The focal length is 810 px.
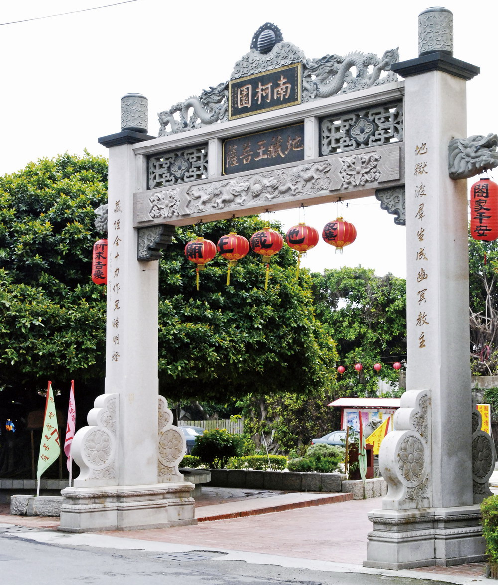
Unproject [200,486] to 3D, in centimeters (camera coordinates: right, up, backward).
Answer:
(-99, -394, -1650)

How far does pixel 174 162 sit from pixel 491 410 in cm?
2243

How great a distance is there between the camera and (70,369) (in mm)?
14195

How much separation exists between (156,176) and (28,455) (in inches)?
320

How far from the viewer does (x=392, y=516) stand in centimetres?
812

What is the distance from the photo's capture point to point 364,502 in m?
16.5

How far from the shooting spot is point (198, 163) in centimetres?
1145

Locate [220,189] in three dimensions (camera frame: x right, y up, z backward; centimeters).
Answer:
(-38, 139, -1096)

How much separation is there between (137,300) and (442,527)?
5570mm

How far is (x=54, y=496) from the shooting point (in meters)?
14.5

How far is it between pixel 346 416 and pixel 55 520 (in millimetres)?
13402

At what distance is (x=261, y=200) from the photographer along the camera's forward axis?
10516 millimetres

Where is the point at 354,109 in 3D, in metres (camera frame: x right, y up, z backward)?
(1.27, 2.18, -9.73)

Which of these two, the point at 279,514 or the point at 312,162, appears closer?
the point at 312,162

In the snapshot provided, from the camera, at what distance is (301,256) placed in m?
10.8

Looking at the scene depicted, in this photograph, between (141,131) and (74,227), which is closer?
(141,131)

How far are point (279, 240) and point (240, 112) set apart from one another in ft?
5.99

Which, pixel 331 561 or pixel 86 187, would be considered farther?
pixel 86 187

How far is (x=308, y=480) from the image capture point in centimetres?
1733

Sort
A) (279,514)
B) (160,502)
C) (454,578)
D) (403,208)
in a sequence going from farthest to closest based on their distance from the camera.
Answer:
(279,514)
(160,502)
(403,208)
(454,578)

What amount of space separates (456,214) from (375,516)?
3.35 metres

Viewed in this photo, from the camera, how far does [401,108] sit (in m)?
9.37

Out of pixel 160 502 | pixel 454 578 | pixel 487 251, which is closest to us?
pixel 454 578
